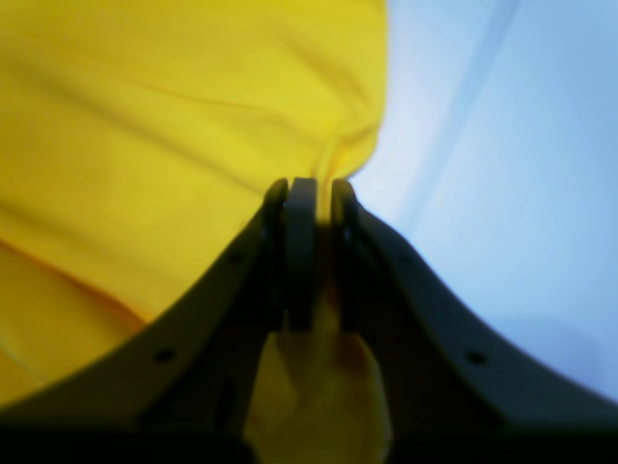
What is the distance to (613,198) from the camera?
114 millimetres

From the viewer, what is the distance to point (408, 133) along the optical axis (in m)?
0.115

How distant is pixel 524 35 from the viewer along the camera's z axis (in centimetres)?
11.0

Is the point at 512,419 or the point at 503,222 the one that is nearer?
the point at 512,419

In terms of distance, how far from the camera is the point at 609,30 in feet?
0.357

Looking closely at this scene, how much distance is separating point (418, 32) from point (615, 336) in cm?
12.4

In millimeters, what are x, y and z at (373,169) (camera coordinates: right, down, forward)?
(21, -20, 115)

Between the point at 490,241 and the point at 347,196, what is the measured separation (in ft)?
0.177

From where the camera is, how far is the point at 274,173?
0.381ft

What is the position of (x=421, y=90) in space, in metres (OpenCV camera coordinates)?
(0.037, -0.046, 0.113)

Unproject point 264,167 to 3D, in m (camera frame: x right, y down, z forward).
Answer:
(-0.015, -0.021, 0.117)

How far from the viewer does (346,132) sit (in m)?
0.111

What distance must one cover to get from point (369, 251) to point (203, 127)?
0.233 ft

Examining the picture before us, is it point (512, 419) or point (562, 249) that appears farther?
point (562, 249)

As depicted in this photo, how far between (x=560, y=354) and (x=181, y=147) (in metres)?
0.149

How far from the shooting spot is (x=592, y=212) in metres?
0.115

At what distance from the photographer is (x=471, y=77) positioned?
112 mm

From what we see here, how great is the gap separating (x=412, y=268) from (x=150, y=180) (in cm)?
9.1

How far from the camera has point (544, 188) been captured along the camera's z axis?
0.375ft

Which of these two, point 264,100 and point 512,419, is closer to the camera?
point 512,419
